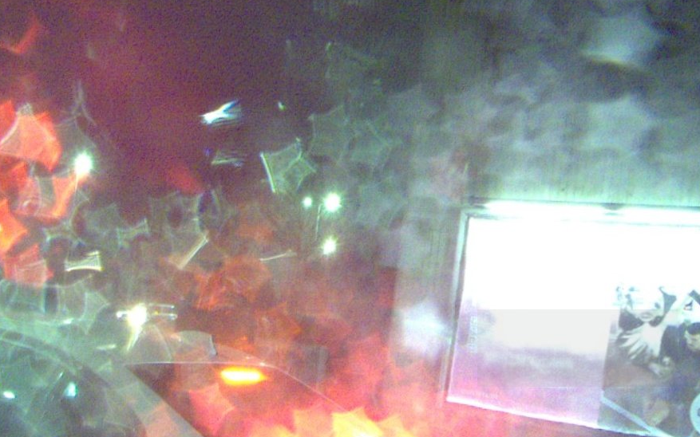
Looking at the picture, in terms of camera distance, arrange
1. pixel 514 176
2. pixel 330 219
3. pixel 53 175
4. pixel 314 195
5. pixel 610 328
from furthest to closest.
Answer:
pixel 53 175 > pixel 314 195 > pixel 330 219 > pixel 514 176 > pixel 610 328

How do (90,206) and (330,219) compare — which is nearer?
(330,219)

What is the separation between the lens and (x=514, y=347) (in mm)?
10775

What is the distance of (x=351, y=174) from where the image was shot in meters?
38.1

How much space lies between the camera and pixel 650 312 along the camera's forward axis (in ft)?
33.8

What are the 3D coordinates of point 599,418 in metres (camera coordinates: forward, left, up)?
(10.31, -3.09, -2.44)

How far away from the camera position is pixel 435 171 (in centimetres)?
1165

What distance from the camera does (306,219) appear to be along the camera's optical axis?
39.0 m

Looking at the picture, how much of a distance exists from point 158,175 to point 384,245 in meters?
13.8

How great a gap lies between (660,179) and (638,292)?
4.53 feet

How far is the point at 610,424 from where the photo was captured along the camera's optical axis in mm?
10238

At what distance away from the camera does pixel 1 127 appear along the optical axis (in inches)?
2328

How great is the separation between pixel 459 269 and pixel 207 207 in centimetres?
1898

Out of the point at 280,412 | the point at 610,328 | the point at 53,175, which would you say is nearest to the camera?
the point at 280,412

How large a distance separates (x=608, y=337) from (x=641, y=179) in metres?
1.96

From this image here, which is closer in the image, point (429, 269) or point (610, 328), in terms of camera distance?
point (610, 328)

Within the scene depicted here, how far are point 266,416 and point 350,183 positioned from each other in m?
35.3

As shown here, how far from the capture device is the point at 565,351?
1055cm

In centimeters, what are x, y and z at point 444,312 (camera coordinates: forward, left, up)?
(1127, -128, -128)

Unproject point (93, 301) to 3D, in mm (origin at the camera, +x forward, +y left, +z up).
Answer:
(66383, 22426, -6838)

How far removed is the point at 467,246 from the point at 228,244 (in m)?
58.0

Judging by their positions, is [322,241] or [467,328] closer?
[467,328]

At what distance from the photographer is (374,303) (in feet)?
51.3
